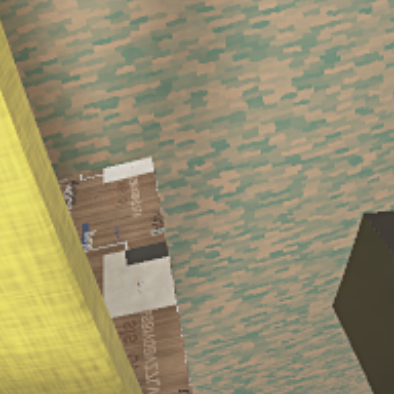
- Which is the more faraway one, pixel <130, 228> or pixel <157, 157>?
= pixel <157, 157>
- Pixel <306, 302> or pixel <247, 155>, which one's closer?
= pixel <247, 155>
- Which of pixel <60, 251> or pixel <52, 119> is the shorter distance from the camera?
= pixel <60, 251>
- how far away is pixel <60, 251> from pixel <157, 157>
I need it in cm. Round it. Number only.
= 77
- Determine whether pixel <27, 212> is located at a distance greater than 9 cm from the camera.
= yes
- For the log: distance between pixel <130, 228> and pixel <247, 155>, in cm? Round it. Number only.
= 32
